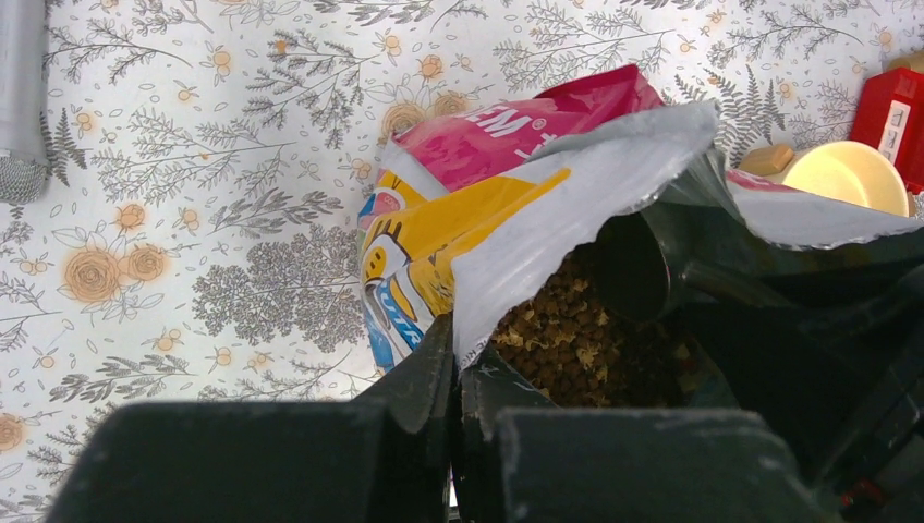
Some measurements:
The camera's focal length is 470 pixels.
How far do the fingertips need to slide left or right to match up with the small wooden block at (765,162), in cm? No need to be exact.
Right: 26 cm
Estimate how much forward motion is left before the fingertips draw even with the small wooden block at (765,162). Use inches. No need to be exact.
Roughly 10 in
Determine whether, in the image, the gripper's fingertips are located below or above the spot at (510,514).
Above
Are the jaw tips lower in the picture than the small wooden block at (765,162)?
Yes
